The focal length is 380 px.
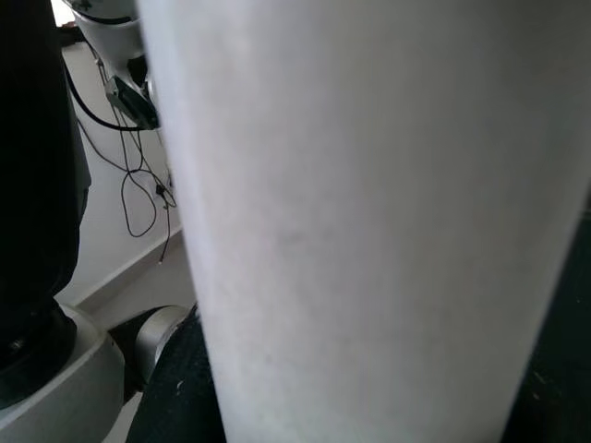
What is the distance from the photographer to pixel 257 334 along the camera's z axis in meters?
0.057

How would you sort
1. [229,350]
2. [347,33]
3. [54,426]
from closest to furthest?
[347,33] < [229,350] < [54,426]

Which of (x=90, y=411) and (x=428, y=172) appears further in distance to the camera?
(x=90, y=411)

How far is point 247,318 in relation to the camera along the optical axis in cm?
5.7

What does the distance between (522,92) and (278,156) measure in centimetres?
2.9

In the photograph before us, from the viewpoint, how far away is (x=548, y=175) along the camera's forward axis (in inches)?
1.80

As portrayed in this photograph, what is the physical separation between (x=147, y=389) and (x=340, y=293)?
0.040 m

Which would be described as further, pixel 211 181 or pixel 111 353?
pixel 111 353

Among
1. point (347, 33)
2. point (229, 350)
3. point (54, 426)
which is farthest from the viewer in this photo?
point (54, 426)

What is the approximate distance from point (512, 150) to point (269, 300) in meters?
0.037

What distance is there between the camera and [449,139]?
0.043 m

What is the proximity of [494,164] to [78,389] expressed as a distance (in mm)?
328

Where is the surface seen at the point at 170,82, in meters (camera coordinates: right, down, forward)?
(-0.017, -0.018, 0.048)

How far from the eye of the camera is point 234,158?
0.159ft

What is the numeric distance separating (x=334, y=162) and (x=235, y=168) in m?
0.013

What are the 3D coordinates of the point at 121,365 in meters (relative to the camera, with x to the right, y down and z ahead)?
(-0.155, 0.129, 0.325)

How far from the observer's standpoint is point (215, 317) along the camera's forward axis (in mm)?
60

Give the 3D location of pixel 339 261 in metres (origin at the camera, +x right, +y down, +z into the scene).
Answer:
(0.006, 0.006, 0.051)

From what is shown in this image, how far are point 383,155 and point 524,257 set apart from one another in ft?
0.080

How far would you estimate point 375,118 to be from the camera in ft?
0.141

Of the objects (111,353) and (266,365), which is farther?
(111,353)

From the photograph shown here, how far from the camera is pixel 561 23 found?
0.041 meters

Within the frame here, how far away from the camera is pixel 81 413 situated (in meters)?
0.280
